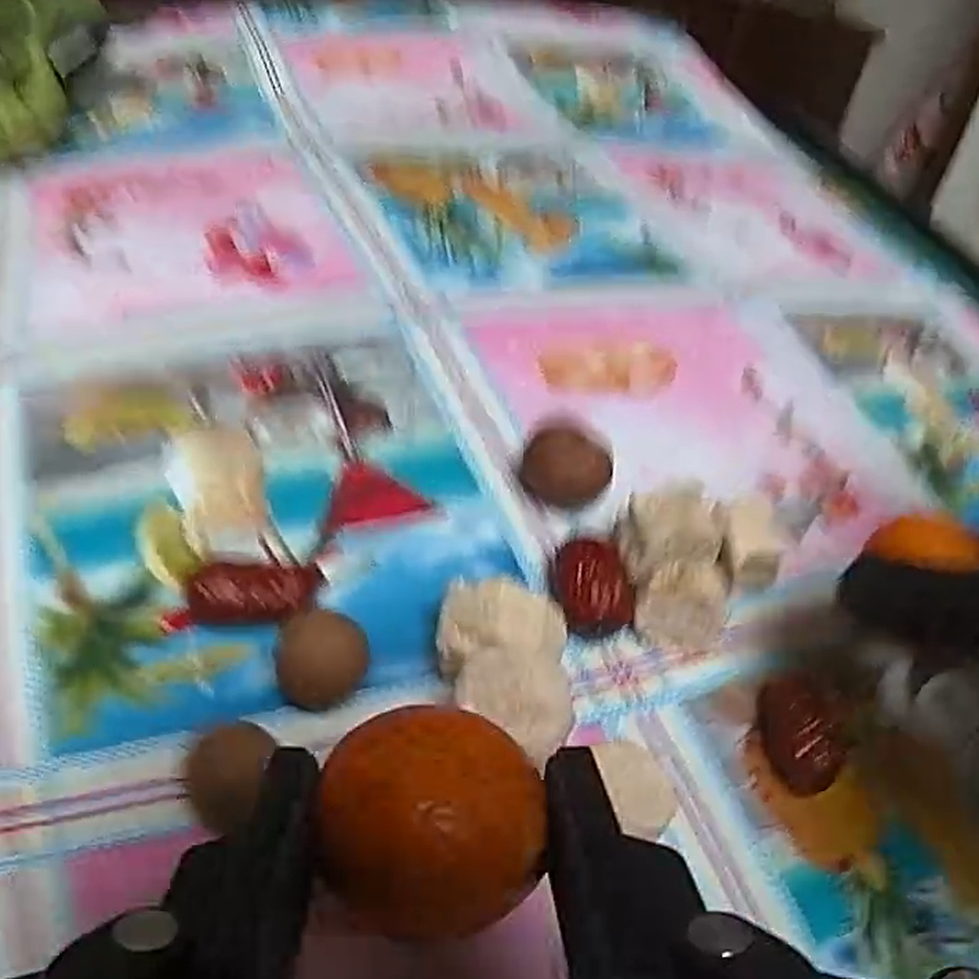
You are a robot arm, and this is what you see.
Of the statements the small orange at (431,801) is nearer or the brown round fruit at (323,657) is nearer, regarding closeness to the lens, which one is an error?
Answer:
the brown round fruit is nearer
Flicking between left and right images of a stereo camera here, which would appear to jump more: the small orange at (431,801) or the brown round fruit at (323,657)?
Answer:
the small orange
